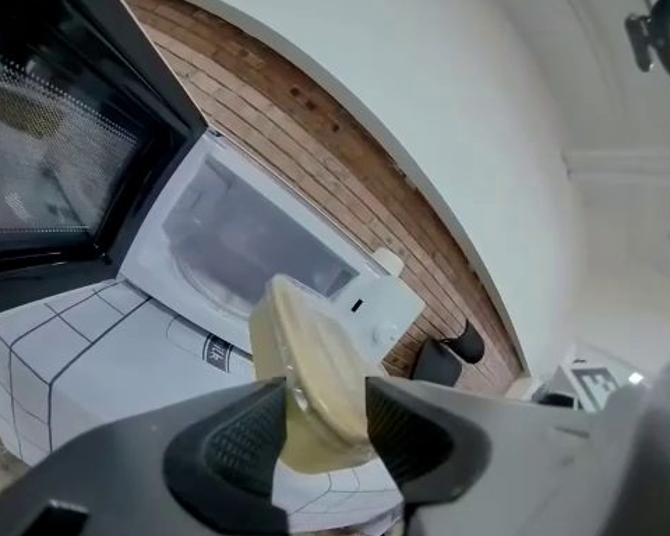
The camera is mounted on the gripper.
**Which is farther from the spot the photo was taken from, point (x=366, y=304) or point (x=150, y=190)?**
point (x=366, y=304)

**Which is farther from the spot the photo was taken from, point (x=222, y=152) or point (x=175, y=260)?**
point (x=175, y=260)

**Which is farther from the spot the photo was taken from, point (x=187, y=284) or point (x=437, y=332)?**
point (x=437, y=332)

**What's the distance to point (x=133, y=362) from the camera position (centimeters)?**
15.7

**How far is point (x=437, y=332) to point (x=133, y=362) (centimeters)?**
126.2

**Q: distance between point (x=222, y=152) and point (x=187, y=284) (centimeters)?**
19.3

